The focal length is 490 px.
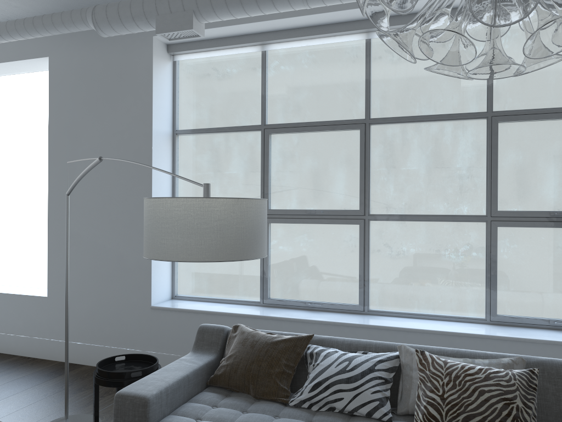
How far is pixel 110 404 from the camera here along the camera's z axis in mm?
3559

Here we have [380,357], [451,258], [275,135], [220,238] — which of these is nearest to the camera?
[220,238]

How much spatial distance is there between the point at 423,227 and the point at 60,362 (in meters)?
17.6

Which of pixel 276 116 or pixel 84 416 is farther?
pixel 276 116

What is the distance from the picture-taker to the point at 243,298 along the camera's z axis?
15845 mm

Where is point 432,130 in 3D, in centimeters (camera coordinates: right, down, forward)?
(617, -328, 1985)

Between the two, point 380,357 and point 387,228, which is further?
point 387,228

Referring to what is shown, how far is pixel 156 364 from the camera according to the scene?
2814 mm

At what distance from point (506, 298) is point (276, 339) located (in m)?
20.2

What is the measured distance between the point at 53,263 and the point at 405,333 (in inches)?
129

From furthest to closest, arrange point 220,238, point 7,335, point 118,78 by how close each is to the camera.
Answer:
point 7,335 > point 118,78 > point 220,238

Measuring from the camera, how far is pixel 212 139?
16182mm

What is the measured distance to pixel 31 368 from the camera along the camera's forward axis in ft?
14.3

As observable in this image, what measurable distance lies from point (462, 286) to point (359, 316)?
58.4 feet

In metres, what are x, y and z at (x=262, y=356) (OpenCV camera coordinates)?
(-0.10, 0.81, 2.73)

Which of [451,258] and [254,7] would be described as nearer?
[254,7]

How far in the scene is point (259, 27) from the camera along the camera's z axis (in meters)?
4.00

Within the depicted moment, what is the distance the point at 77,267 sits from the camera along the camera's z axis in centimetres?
450

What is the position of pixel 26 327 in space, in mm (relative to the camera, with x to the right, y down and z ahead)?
(-2471, 1131, 4718)

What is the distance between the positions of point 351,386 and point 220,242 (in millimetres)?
1353

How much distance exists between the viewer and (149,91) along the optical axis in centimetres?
424

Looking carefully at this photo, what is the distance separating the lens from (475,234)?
20212 millimetres

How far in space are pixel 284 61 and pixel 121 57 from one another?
1478 cm
